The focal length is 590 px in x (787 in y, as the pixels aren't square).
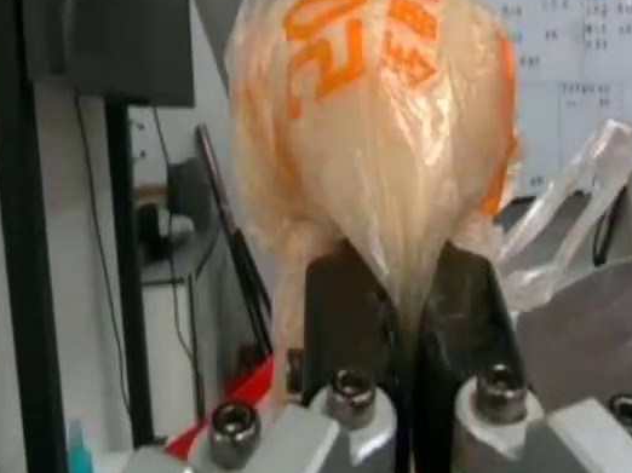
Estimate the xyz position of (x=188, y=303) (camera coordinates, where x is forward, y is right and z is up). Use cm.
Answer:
(187.5, -40.1, -15.7)

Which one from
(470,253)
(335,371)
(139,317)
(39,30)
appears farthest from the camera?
(139,317)

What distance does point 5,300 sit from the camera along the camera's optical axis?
34.56 inches

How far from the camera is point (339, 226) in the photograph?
116 millimetres

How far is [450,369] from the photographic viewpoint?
9.6 cm

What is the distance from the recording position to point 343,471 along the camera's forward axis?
3.22 inches

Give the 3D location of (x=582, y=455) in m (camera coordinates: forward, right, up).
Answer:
(0.072, 0.033, -0.020)

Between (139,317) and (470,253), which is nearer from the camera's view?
(470,253)

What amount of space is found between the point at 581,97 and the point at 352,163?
10.509 feet

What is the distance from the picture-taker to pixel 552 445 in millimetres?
77

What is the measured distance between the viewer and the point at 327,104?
117mm

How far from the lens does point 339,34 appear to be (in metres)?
0.119

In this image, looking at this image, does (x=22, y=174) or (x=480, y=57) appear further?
(x=22, y=174)

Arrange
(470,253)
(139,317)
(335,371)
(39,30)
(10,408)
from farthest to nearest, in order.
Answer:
(139,317)
(10,408)
(39,30)
(470,253)
(335,371)

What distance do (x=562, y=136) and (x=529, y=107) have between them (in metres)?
0.220

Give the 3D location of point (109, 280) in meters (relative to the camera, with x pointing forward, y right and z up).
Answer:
(1.354, -0.468, -0.074)

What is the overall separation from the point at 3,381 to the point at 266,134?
0.886 m

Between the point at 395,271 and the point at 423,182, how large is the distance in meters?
0.014

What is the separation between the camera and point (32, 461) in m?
0.795

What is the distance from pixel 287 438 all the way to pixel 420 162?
0.169 ft

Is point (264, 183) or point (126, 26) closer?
point (264, 183)

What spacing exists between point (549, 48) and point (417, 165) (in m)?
3.128

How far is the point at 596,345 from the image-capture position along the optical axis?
10.74 inches
